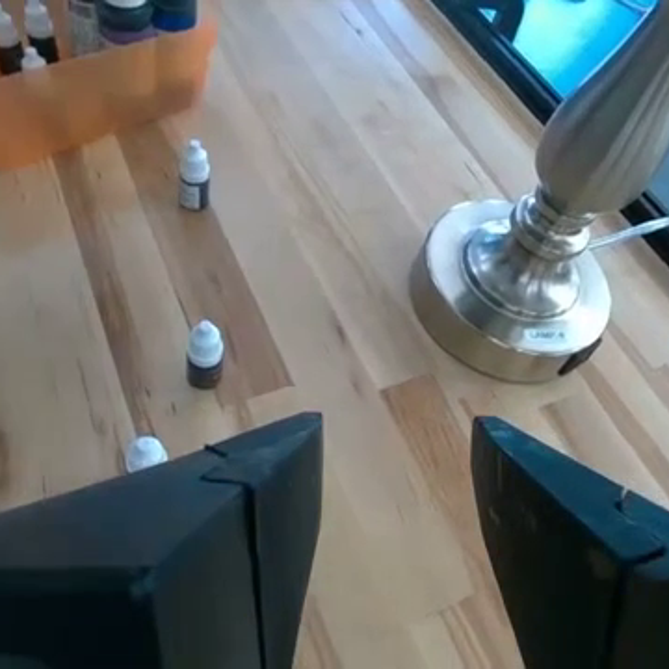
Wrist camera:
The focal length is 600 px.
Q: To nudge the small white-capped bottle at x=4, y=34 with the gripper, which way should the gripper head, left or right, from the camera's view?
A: left
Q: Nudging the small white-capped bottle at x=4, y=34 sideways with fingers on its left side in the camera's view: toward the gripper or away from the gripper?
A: toward the gripper
